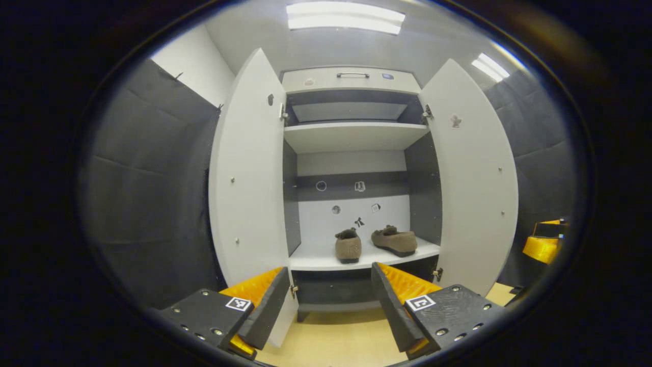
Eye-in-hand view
[request] Which of these two is further from the camera: the spot at pixel (400,203), the cabinet shelf @ (326,261)? Reply in plain English.
[reply] Between the spot at pixel (400,203) and the cabinet shelf @ (326,261), the more distant from the lens is the spot at pixel (400,203).
[request] Which is farther out, the spot at pixel (422,264) or the spot at pixel (247,78)? Reply in plain English.
[reply] From the camera's viewpoint, the farther of the spot at pixel (422,264) and the spot at pixel (247,78) is the spot at pixel (422,264).
[request] How far is it from the spot at pixel (422,264) over to the cabinet shelf @ (326,261)? A rough figure will do. Reply in plain English.
[reply] Between the spot at pixel (422,264) and the cabinet shelf @ (326,261), the distance is 16 in.
[request] Please report the distance between the lens and the spot at pixel (312,105). A rough figure will do. Reply in plain English.
[reply] Looking through the camera, the spot at pixel (312,105) is about 22 in away.
[request] In this picture, how far from the camera is the spot at pixel (420,99)? A rough figure will do. Reply in plain English.
[reply] From the viewpoint of this photo, the spot at pixel (420,99) is 18 in away.
